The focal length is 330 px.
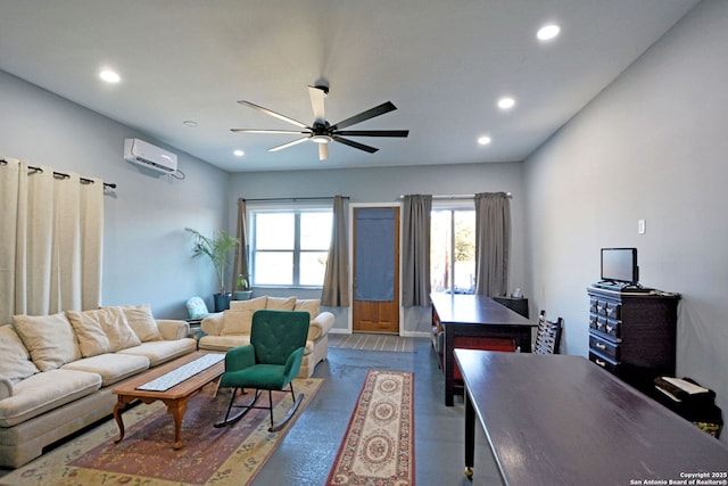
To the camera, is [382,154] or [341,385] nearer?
[341,385]

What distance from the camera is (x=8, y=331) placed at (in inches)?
106

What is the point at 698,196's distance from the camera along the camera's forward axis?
7.00 ft

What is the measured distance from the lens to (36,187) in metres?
3.09

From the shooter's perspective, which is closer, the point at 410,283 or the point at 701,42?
the point at 701,42

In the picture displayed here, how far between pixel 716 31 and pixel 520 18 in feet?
3.72

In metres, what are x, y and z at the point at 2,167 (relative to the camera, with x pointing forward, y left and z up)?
(2.83, 3.10, 0.64)

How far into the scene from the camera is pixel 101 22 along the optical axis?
228 centimetres

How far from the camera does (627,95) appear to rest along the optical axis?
9.34ft

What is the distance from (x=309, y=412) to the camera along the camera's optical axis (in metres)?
2.92

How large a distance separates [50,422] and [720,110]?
4805 mm

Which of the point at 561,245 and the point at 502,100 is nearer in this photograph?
the point at 502,100

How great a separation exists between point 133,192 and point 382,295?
4023 millimetres

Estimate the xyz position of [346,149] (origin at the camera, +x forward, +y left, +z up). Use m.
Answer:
(4.98, 0.27, 1.41)

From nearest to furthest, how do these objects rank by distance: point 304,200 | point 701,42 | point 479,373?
point 479,373, point 701,42, point 304,200

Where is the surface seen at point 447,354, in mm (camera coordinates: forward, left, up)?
(3062, -776, -1035)

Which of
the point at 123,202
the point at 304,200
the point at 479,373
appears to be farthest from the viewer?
the point at 304,200

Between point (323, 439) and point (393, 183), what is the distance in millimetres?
4364

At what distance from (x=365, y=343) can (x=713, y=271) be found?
4154mm

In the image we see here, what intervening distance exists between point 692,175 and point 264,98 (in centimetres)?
355

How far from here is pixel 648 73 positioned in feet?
8.43

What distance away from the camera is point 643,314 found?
234 centimetres

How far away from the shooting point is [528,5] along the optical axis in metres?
2.08
